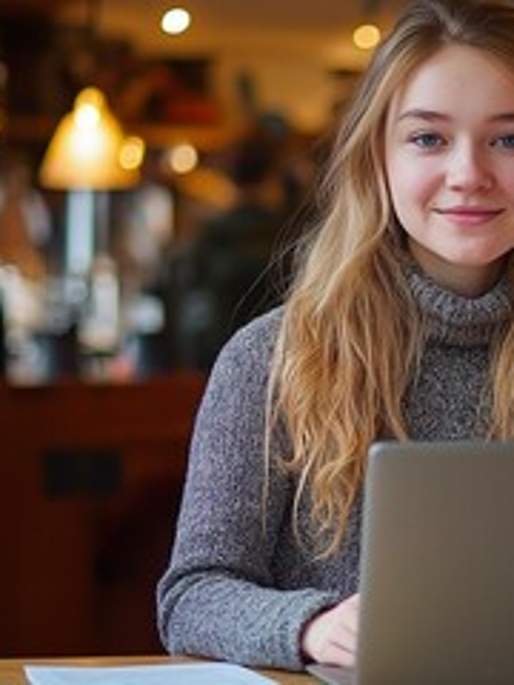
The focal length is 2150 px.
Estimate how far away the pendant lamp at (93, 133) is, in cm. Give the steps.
Edges: (87, 87), (87, 191)
Physical size: about 30.1 cm
Size in the image = 191 - 87 = 104 px
Distance = focal length * physical size / size in the image = 2150 * 30.1 / 104 = 622.3 cm
